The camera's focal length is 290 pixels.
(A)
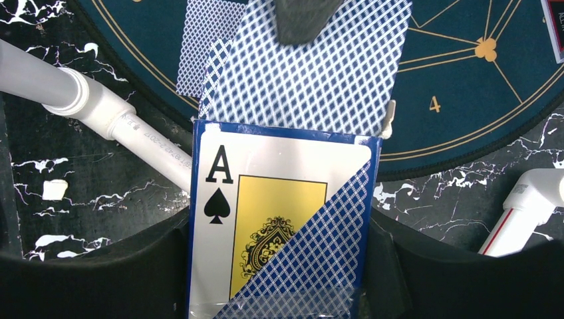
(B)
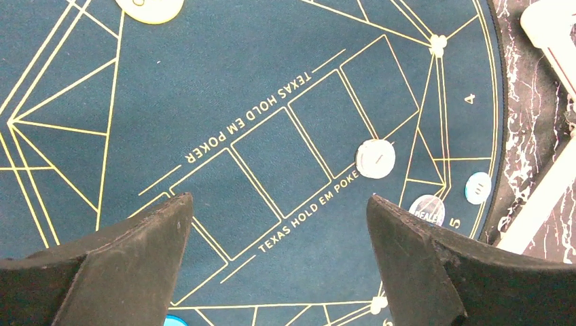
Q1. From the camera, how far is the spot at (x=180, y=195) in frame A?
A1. roughly 25.3 centimetres

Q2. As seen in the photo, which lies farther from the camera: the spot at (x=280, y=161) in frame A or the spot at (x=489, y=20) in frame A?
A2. the spot at (x=489, y=20) in frame A

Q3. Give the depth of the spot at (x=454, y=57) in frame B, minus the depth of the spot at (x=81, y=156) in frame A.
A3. 7.4 centimetres

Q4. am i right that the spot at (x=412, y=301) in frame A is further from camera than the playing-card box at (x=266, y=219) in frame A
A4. no

